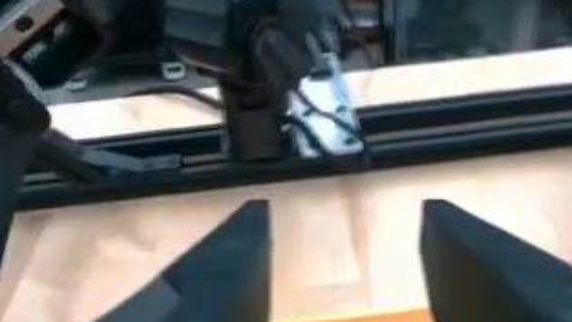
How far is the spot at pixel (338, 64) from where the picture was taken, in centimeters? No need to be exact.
58 cm
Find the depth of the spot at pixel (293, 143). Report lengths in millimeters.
475 mm
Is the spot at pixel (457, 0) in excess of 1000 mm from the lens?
yes
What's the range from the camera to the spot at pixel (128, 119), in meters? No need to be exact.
0.57 m
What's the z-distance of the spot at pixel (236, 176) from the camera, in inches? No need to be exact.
18 in
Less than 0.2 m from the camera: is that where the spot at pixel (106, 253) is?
no
